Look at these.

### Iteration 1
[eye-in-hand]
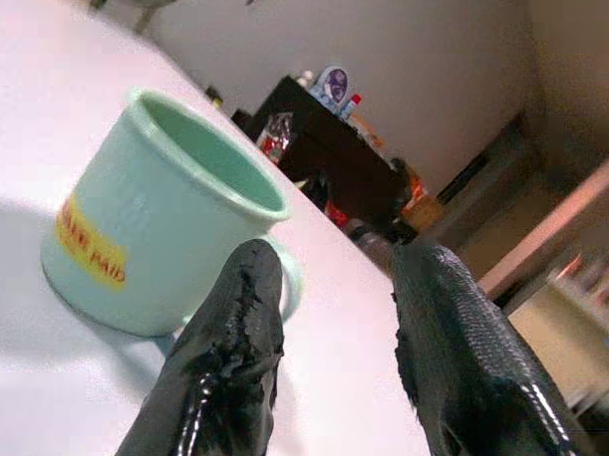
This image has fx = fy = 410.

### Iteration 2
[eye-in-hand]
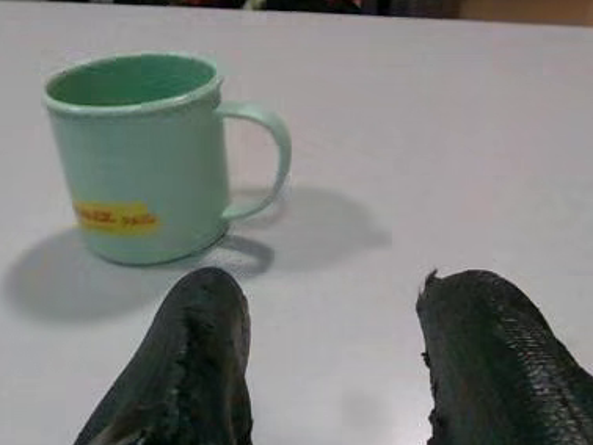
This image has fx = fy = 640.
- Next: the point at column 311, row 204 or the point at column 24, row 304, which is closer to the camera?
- Closer: the point at column 24, row 304
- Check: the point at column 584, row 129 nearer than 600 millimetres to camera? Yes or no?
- yes
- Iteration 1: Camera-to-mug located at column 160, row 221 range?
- Around 142 millimetres.
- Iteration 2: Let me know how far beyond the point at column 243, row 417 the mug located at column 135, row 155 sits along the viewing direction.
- The mug located at column 135, row 155 is farther by 178 millimetres.
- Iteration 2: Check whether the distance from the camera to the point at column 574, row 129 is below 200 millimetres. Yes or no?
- no
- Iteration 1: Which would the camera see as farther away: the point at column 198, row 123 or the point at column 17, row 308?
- The point at column 198, row 123 is the farther one.
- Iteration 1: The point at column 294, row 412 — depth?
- It's about 205 millimetres away.
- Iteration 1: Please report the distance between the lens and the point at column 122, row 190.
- That's 143 millimetres.
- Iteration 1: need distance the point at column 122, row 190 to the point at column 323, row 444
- It comes to 153 millimetres.
